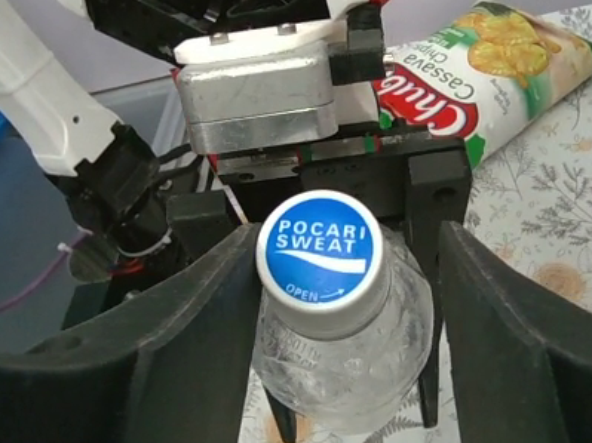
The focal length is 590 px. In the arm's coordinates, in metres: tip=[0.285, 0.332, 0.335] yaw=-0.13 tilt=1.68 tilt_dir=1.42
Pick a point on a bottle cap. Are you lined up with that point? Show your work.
Bottle cap: at (324, 279)
Going straight down, the gripper lands at: (351, 235)
Gap right in the picture ≈ -0.002 m
Gap up in the picture ≈ -0.022 m
Picture right, in the arm's axes = (cos(yaw), sin(yaw)) = (cos(-0.13), sin(-0.13)) = (0.992, -0.130)
Picture up, in the arm's axes = (-sin(yaw), cos(yaw)) = (0.130, 0.992)
Move = gap right × picture right + gap up × picture up = -0.002 × (0.992, -0.130) + (-0.022) × (0.130, 0.992) = (-0.005, -0.022) m
Target = tip + move = (0.285, 0.332) + (-0.005, -0.022) = (0.280, 0.310) m
Length of the move = √((-0.005)² + (-0.022)²) = 0.023 m
Lined up (within 0.02 m)? 0.023 ≥ 0.02, so no
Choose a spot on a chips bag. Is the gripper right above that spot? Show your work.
Chips bag: at (479, 80)
Going straight down, the gripper lands at: (351, 235)
Gap right in the picture ≈ 0.062 m
Gap up in the picture ≈ 0.349 m
Picture right, in the arm's axes = (cos(yaw), sin(yaw)) = (cos(-0.13), sin(-0.13)) = (0.992, -0.130)
Picture up, in the arm's axes = (-sin(yaw), cos(yaw)) = (0.130, 0.992)
Move = gap right × picture right + gap up × picture up = 0.062 × (0.992, -0.130) + 0.349 × (0.130, 0.992) = (0.107, 0.338) m
Target = tip + move = (0.285, 0.332) + (0.107, 0.338) = (0.392, 0.670) m
Length of the move = √(0.107² + 0.338²) = 0.355 m
Lined up (within 0.02 m)? 0.355 ≥ 0.02, so no
